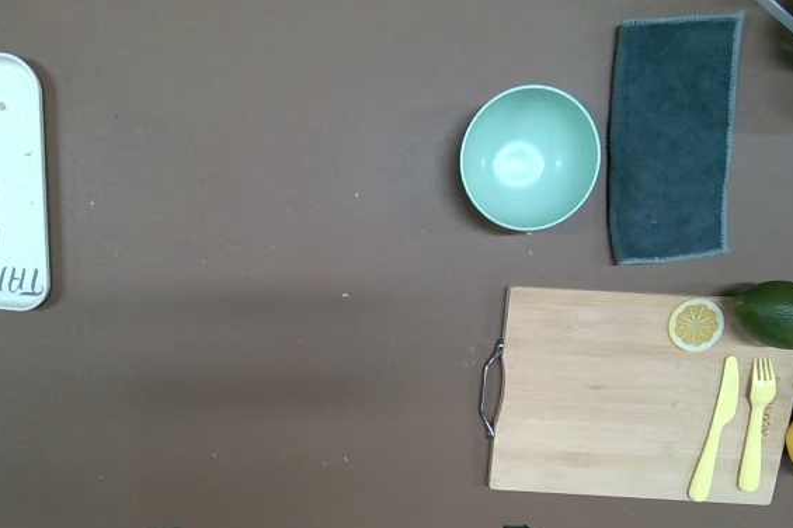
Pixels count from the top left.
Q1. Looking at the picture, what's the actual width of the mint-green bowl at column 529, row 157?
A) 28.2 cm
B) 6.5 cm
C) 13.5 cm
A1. C

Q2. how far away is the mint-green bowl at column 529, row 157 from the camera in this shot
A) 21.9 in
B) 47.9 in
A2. A

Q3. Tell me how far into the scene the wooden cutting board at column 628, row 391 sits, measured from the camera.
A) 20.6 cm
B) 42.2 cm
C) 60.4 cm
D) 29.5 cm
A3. C

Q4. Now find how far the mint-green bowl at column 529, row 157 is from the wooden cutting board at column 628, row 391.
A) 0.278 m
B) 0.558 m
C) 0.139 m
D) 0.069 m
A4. A

